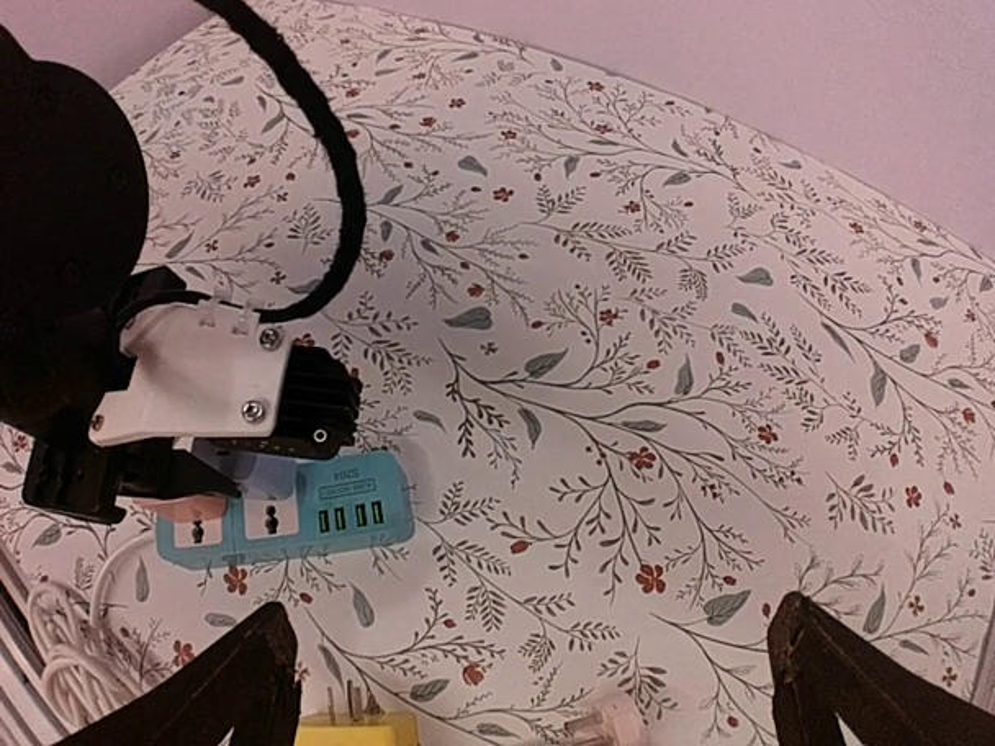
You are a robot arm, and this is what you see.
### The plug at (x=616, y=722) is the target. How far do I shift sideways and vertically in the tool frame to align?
4.4 cm to the right; 17.7 cm down

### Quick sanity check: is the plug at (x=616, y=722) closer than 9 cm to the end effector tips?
No

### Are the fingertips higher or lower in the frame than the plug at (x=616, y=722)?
Higher

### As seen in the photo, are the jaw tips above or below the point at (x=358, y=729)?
Above

